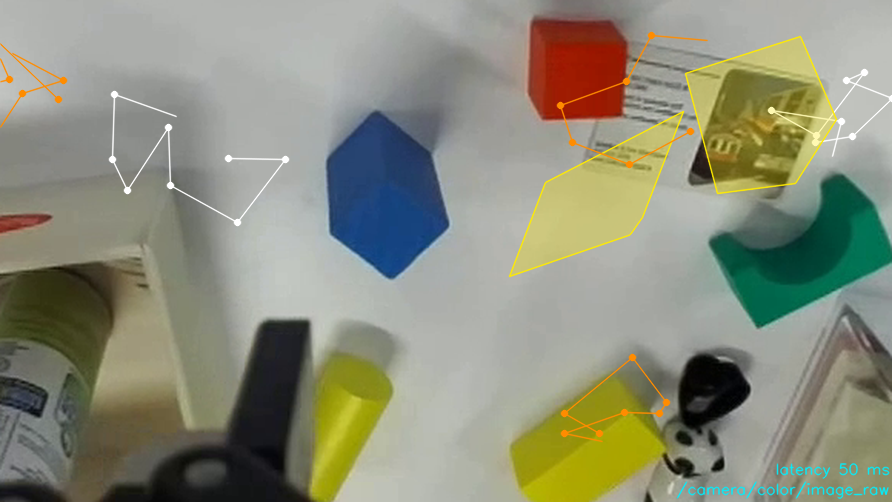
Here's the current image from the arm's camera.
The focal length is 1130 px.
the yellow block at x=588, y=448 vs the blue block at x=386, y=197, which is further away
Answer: yellow block
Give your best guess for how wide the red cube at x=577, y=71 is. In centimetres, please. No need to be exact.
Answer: 3
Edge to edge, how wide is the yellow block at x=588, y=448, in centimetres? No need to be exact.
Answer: 4
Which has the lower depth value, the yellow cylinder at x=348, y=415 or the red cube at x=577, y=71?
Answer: red cube
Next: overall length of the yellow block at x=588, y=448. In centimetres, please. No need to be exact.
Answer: 7
